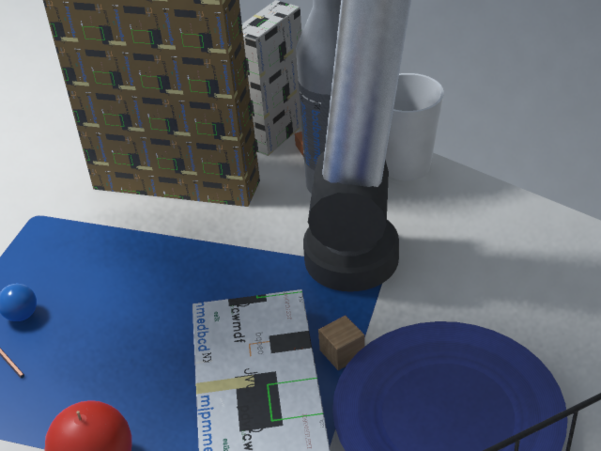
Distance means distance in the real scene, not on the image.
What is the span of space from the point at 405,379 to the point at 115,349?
295 millimetres

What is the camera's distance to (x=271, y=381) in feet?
2.83

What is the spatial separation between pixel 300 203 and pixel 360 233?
0.18m

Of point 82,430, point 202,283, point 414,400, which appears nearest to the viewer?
point 82,430

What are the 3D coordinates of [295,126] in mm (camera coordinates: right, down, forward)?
(-7, -129, 1215)

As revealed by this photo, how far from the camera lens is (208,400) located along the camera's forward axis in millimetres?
851

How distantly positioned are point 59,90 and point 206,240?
0.41 meters

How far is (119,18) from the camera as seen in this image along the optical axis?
3.209 feet

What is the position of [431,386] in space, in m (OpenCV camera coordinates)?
(0.125, 0.153, 0.883)

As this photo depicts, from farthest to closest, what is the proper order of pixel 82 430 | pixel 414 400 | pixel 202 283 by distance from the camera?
pixel 202 283 > pixel 414 400 > pixel 82 430

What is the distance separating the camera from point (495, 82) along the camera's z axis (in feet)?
8.53

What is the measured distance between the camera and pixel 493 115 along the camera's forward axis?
2.48 meters

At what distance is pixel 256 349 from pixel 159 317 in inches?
5.49

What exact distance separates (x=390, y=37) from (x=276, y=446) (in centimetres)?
37.0

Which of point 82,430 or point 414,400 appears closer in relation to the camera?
point 82,430

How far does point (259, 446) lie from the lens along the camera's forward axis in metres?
0.81

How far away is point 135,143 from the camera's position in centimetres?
108.7

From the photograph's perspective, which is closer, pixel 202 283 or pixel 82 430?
pixel 82 430

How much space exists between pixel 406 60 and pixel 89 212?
1753 millimetres

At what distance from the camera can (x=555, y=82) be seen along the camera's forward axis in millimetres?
2580

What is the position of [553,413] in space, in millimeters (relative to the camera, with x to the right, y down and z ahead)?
(229, 171, 839)

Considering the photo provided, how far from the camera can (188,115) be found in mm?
1041
